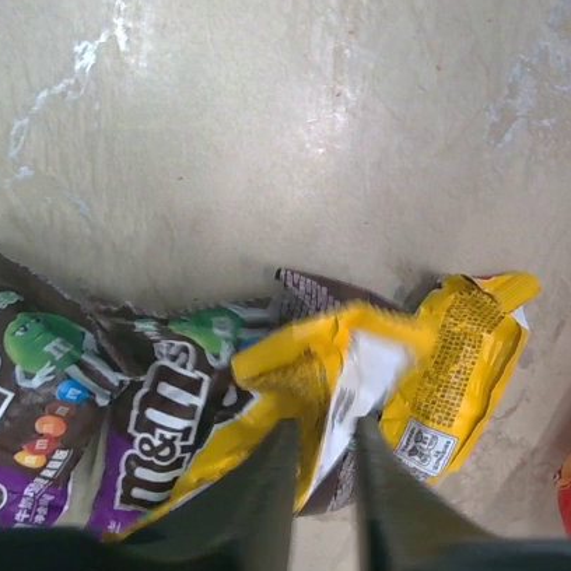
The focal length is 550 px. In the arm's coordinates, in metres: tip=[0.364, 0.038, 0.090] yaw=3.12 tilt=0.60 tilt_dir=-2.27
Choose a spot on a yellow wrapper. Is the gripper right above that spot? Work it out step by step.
Yellow wrapper: at (322, 363)
Going straight down, the gripper lands at: (313, 411)
Error right in the image ≈ 0.004 m
Error up in the image ≈ 0.014 m
Image right, in the arm's axes = (cos(yaw), sin(yaw)) = (cos(3.12), sin(3.12)) = (-1.000, 0.022)
Image up, in the arm's axes = (-sin(yaw), cos(yaw)) = (-0.022, -1.000)
Move = error right × image right + error up × image up = 0.004 × (-1.000, 0.022) + 0.014 × (-0.022, -1.000) = (-0.004, -0.014) m
Target = tip + move = (0.364, 0.038) + (-0.004, -0.014) = (0.360, 0.024) m
Length of the move = √((-0.004)² + (-0.014)²) = 0.015 m
Lined up (within 0.02 m)? 0.015 < 0.02, so yes
